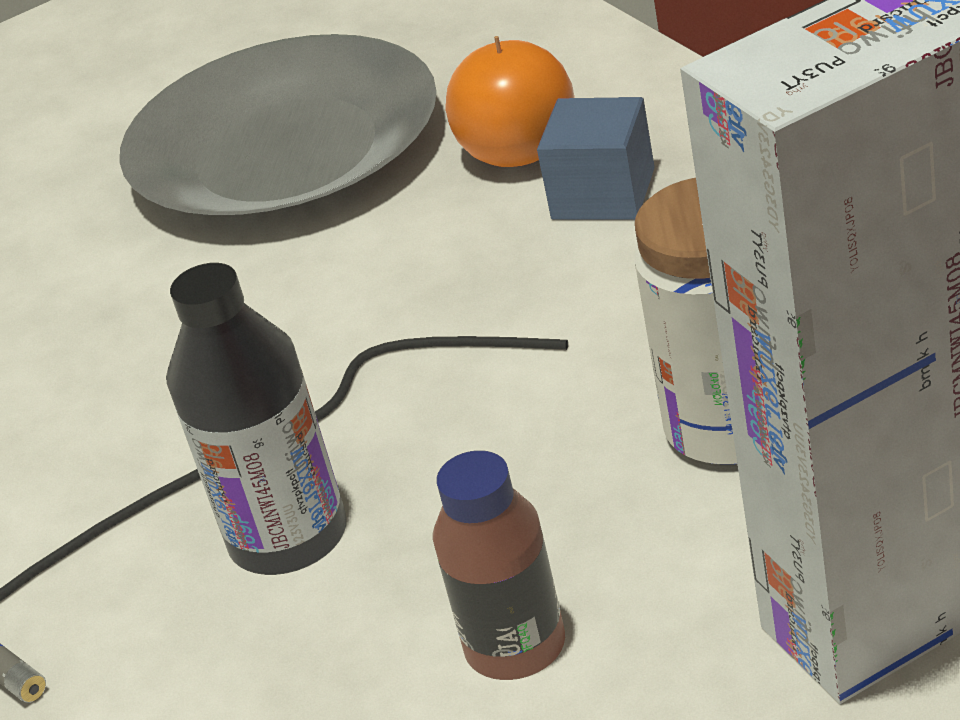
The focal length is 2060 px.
Distance from the battery at [20, 677] to the block at [596, 158]?
~41.4 centimeters.

Taking the spot at [120, 701] as the reference, how far behind it is the block at [596, 158] in depth?
~19.2 centimeters.

How far from the camera would you say the battery at [20, 677] is?
~92.7 centimeters.

Of the two, the spot at [212, 503] and the spot at [240, 197], which is closest to the camera?
The spot at [212, 503].

If you stretched a string from the spot at [120, 701] straight to the spot at [486, 97], how long would it be?
~41.4 centimeters.

